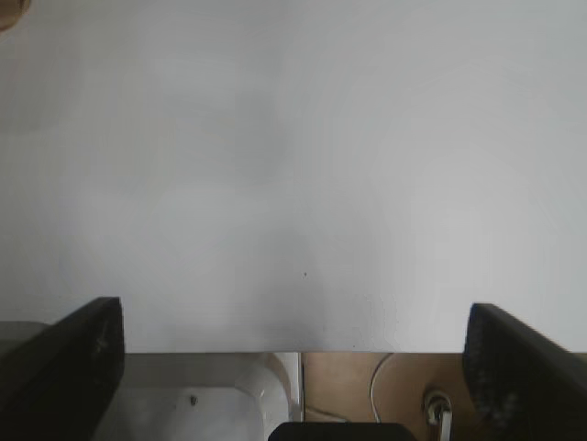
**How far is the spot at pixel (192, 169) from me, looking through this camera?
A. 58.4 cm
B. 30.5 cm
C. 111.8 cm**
B.

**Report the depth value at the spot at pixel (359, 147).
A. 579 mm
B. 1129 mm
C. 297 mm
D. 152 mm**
C.

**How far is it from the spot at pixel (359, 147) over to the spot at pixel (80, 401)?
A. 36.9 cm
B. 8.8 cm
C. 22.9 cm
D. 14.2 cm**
C.

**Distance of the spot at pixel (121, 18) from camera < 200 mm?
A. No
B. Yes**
A.

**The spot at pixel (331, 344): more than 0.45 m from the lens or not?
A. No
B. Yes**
A.

